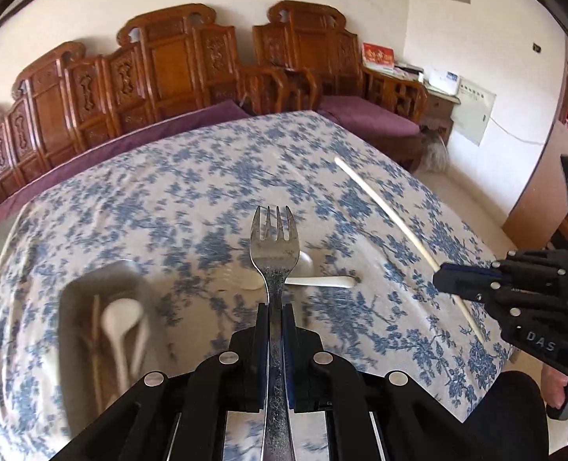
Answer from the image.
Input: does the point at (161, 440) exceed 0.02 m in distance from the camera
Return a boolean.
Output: True
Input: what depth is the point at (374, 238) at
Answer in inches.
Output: 13.0 in.
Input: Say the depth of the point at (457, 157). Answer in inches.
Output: 54.9 in.
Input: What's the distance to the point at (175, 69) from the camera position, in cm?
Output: 93.3 cm.
